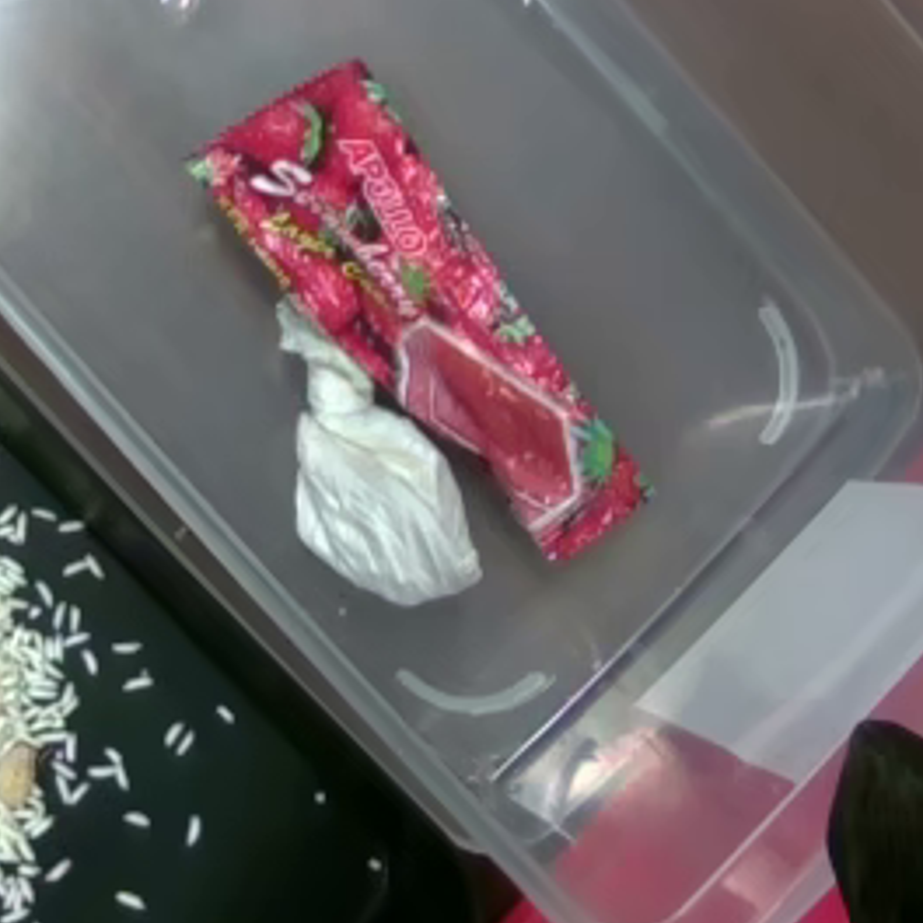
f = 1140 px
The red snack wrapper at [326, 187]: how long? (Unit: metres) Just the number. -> 0.134
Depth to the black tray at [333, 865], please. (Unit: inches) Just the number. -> 10.9
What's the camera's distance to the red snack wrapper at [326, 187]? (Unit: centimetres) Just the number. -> 28.0
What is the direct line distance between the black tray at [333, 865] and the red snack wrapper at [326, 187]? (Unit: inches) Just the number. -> 6.6
